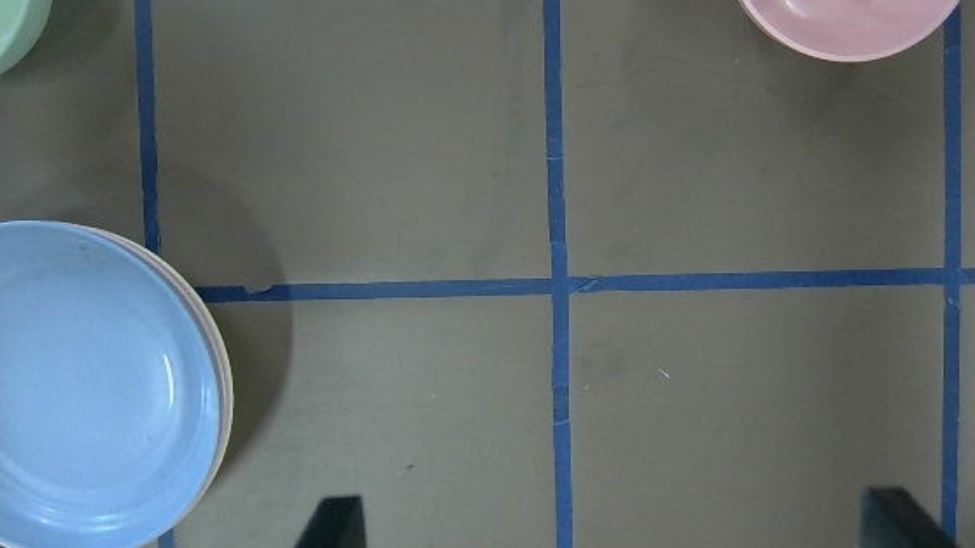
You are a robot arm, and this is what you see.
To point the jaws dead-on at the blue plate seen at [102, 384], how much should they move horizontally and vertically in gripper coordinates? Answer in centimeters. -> Left 28.4 cm and down 7.4 cm
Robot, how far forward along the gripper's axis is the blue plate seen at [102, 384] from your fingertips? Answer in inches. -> 12.8 in
